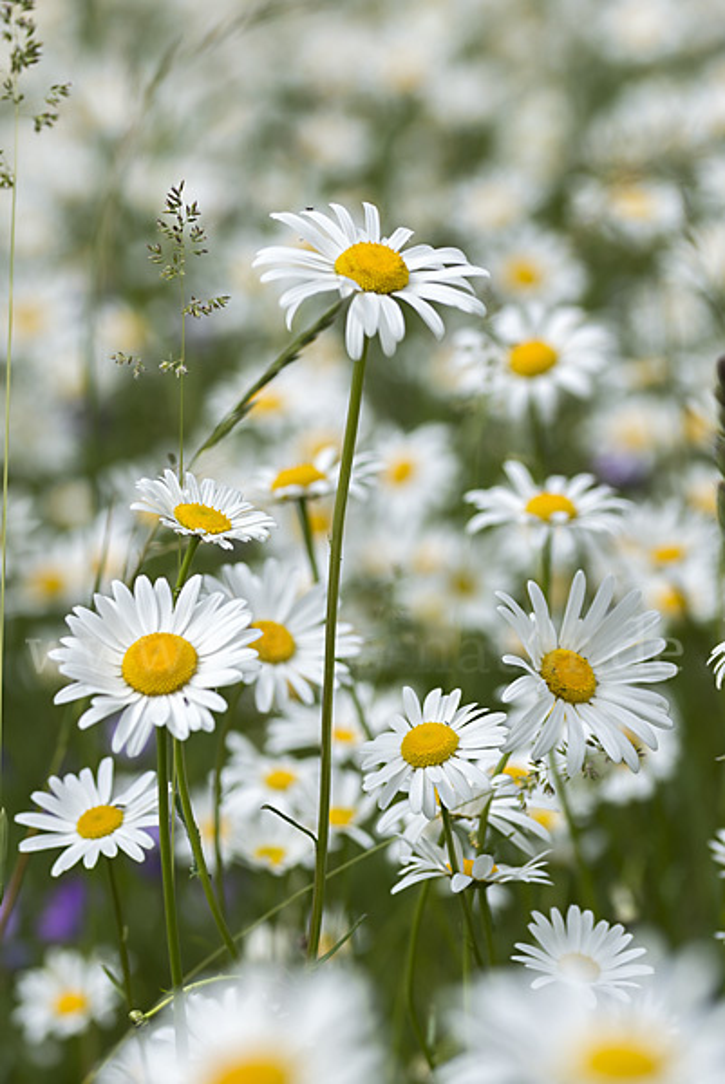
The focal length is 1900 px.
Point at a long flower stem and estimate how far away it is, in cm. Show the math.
Location: (329, 654)
Edges: (313, 958), (367, 340)
Apparent size = sqrt((367 - 313)**2 + (958 - 340)**2) = 620 px
True size ~ 13.5 cm
Depth = focal length * true size / apparent size = 1900 * 13.5 / 620 = 41.4 cm
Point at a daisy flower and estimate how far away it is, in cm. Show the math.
Location: (369, 275)
Edges: (261, 250), (483, 306)
Apparent size = sqrt((483 - 261)**2 + (306 - 250)**2) = 229 px
True size ~ 5.2 cm
Depth = focal length * true size / apparent size = 1900 * 5.2 / 229 = 43.1 cm
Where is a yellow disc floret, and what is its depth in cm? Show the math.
Location: (622, 1061)
Edges: (581, 1063), (664, 1061)
Apparent size = sqrt((664 - 581)**2 + (1063 - 1061)**2) = 83 px
True size ~ 1.3 cm
Depth = focal length * true size / apparent size = 1900 * 1.3 / 83 = 29.8 cm
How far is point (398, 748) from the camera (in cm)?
43.6
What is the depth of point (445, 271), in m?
0.437
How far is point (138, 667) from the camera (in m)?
0.409
